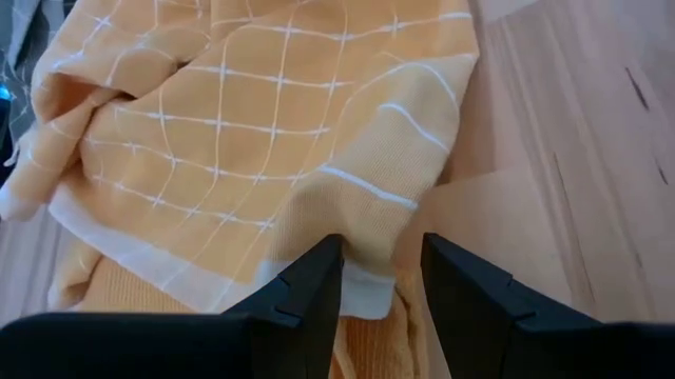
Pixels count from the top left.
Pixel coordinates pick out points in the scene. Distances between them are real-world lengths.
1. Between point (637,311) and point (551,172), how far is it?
The distance from point (551,172) to point (637,311) is 5 centimeters.
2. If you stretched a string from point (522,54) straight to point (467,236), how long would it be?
A string stretched from point (522,54) to point (467,236) would measure 8 centimeters.
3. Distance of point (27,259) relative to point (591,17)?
A string stretched from point (591,17) to point (27,259) would measure 53 centimeters.
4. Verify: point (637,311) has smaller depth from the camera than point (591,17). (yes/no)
Yes
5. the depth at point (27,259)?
Point (27,259) has a depth from the camera of 38 centimeters.
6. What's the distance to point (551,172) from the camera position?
The camera's distance to point (551,172) comes out to 13 centimeters.
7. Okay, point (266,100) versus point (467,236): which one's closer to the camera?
Of point (266,100) and point (467,236), the shallower in depth is point (467,236).
